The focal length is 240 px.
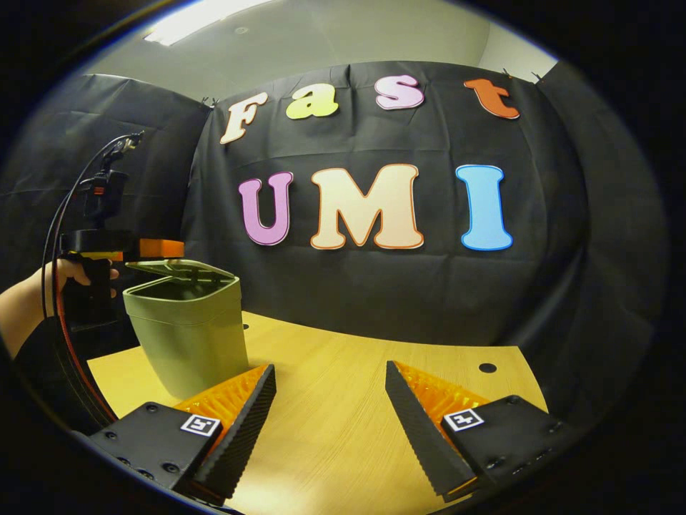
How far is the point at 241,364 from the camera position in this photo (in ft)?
1.409

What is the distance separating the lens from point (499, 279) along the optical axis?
1.864 ft

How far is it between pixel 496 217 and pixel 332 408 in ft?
2.319

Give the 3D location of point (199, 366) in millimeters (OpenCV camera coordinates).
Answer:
(-246, 213, 292)

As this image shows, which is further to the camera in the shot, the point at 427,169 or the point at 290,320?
the point at 290,320

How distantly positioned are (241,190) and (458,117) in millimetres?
912

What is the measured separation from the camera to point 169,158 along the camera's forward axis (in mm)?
760

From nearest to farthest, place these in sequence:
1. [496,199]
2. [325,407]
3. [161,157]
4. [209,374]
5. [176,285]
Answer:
[209,374] < [325,407] < [176,285] < [496,199] < [161,157]

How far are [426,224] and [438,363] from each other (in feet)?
1.494

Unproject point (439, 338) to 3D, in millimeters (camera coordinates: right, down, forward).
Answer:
(316, 294, 650)

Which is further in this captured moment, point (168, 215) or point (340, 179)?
point (168, 215)

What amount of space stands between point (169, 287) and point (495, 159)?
1.019 m

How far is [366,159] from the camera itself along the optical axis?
69.4 centimetres

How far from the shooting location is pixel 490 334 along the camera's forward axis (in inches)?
23.18

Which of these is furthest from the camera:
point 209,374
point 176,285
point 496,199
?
point 496,199

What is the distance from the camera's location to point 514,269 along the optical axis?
21.57 inches

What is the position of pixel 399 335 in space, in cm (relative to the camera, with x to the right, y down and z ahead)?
(19.0, 28.7, 69.4)

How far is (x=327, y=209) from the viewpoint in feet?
2.443

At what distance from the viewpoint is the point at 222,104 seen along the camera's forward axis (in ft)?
2.914

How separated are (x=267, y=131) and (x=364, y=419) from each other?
1149 millimetres

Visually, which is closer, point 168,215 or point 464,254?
point 464,254

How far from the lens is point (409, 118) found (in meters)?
0.634

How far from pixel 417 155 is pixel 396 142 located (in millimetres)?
90
